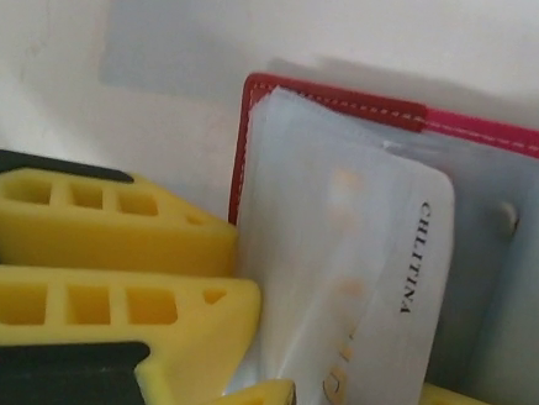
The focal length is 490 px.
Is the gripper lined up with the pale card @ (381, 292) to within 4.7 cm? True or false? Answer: True.
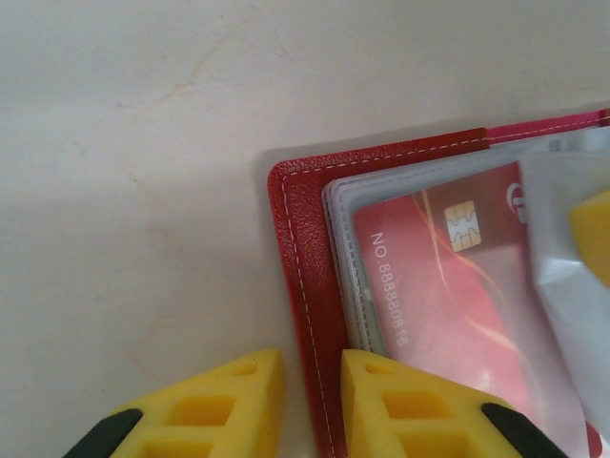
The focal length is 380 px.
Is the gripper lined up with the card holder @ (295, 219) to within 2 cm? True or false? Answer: False.
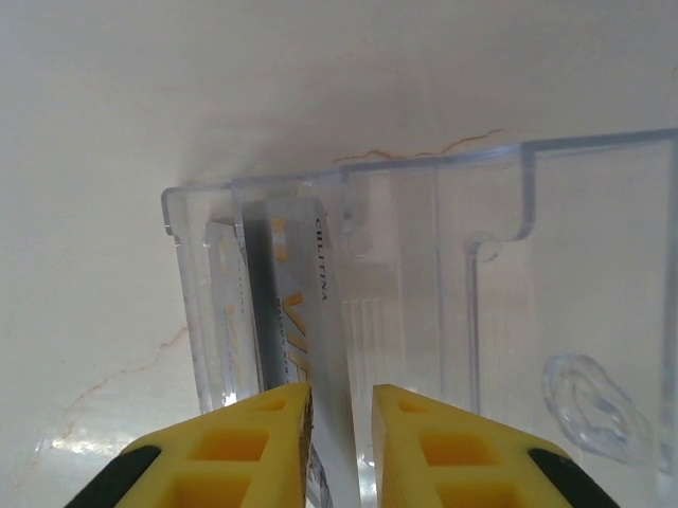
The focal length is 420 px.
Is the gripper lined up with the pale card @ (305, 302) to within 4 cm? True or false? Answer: True.
